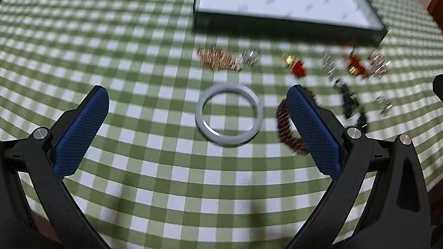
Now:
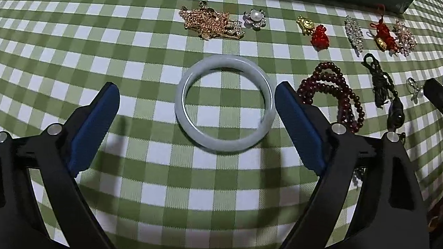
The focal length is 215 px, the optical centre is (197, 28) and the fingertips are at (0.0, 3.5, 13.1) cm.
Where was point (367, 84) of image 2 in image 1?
[337, 102]
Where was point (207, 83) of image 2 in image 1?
[216, 101]
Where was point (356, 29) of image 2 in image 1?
[330, 61]
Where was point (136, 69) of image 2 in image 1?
[167, 92]
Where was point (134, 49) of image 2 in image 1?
[165, 78]
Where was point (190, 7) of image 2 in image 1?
[204, 47]
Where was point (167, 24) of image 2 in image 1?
[188, 60]
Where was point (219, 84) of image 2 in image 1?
[224, 102]
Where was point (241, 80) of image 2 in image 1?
[240, 99]
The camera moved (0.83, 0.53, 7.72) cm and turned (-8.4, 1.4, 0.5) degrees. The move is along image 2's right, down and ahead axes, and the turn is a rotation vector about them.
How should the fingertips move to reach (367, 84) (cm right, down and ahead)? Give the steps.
Match in image 1: (337, 102)
Lens distortion: too large to triangulate
Estimated depth ≈ 14.8 cm
Right of the camera ≈ 15.8 cm
Down from the camera ≈ 5.3 cm
From the fingertips = (right, down, depth) − fingertips = (15.8, 5.3, 14.8) − (0.0, 3.5, 13.1) = (15.8, 1.8, 1.7) cm
Between the fingers? no
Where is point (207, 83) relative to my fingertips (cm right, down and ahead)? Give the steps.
Match in image 1: (216, 101)
Lens distortion: too large to triangulate
Estimated depth ≈ 15.1 cm
Right of the camera = (x − centre x) × depth ÷ focal length = (207 − 197) × 15.1 ÷ 215 = 0.7 cm
Down from the camera = (y − centre y) × depth ÷ focal length = (83 − 28) × 15.1 ÷ 215 = 3.9 cm
From the fingertips = (right, down, depth) − fingertips = (0.7, 3.9, 15.1) − (0.0, 3.5, 13.1) = (0.7, 0.4, 2.0) cm
Between the fingers? no
